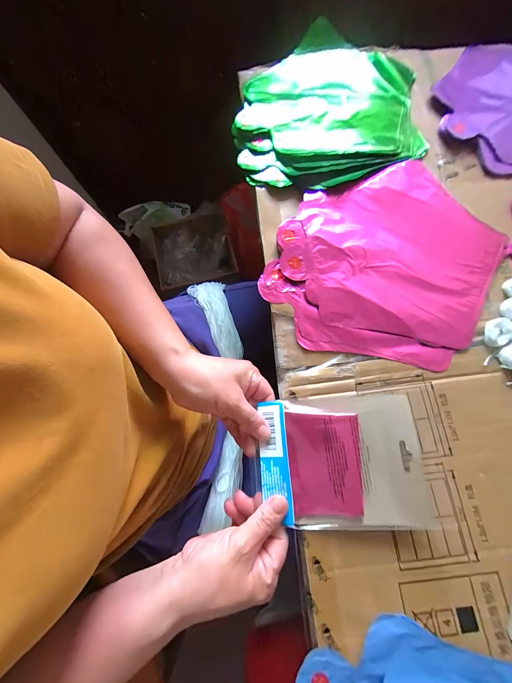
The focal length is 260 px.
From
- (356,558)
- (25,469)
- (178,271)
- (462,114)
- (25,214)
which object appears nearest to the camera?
(25,469)

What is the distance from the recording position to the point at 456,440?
26.1cm

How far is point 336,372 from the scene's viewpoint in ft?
0.926

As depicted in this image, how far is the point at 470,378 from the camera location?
276 mm

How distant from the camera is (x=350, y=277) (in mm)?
302

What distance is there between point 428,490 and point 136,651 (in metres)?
0.280

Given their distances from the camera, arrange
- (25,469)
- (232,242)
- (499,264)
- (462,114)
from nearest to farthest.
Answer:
(25,469) → (499,264) → (462,114) → (232,242)

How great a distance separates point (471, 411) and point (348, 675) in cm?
26.0

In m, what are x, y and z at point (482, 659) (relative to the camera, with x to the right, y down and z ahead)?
(0.190, 0.267, 0.216)

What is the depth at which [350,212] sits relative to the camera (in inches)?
12.71

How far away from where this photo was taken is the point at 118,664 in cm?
19.2

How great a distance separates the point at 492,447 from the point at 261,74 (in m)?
0.586

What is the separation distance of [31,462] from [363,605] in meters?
0.293

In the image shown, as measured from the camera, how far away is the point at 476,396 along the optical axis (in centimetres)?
27.1

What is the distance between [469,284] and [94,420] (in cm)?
40.1

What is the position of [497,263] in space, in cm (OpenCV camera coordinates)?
(29.2, -9.4, 31.1)

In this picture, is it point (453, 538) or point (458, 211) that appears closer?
point (453, 538)

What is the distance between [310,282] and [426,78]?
41.4 cm

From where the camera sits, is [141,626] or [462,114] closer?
[141,626]

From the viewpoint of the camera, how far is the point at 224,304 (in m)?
0.476

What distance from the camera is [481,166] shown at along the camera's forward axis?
1.176ft

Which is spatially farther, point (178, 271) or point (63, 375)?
point (178, 271)

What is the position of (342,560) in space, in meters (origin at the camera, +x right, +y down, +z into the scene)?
(0.081, 0.203, 0.238)
